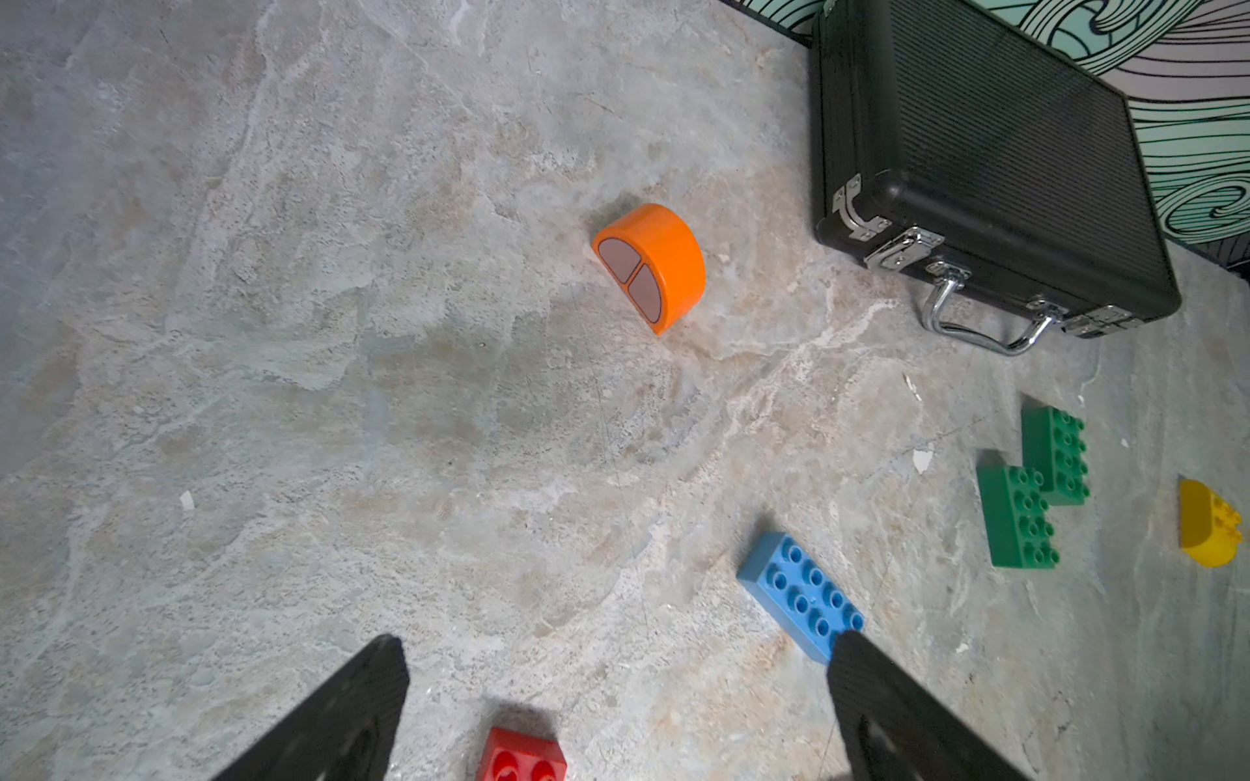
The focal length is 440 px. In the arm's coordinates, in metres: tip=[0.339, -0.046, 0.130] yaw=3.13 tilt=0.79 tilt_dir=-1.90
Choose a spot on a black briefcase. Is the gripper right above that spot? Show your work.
Black briefcase: at (983, 191)
Where the gripper would land: (539, 584)
Gap right in the picture ≈ 0.268 m
Gap up in the picture ≈ 0.220 m
Picture right, in the arm's axes = (cos(yaw), sin(yaw)) = (cos(3.13), sin(3.13)) = (-1.000, 0.012)
Picture up, in the arm's axes = (-sin(yaw), cos(yaw)) = (-0.012, -1.000)
Move = gap right × picture right + gap up × picture up = 0.268 × (-1.000, 0.012) + 0.220 × (-0.012, -1.000) = (-0.271, -0.217) m
Target = tip + move = (0.339, -0.046) + (-0.271, -0.217) = (0.068, -0.263) m
Length of the move = √((-0.271)² + (-0.217)²) = 0.347 m
Lined up (within 0.02 m)? 0.347 ≥ 0.02, so no
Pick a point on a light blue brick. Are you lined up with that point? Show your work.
Light blue brick: at (809, 606)
Where the gripper would land: (539, 584)
Gap right in the picture ≈ 0.137 m
Gap up in the picture ≈ -0.013 m
Picture right, in the arm's axes = (cos(yaw), sin(yaw)) = (cos(3.13), sin(3.13)) = (-1.000, 0.012)
Picture up, in the arm's axes = (-sin(yaw), cos(yaw)) = (-0.012, -1.000)
Move = gap right × picture right + gap up × picture up = 0.137 × (-1.000, 0.012) + (-0.013) × (-0.012, -1.000) = (-0.137, 0.015) m
Target = tip + move = (0.339, -0.046) + (-0.137, 0.015) = (0.202, -0.031) m
Length of the move = √((-0.137)² + 0.015²) = 0.138 m
Lined up (within 0.02 m)? 0.138 ≥ 0.02, so no
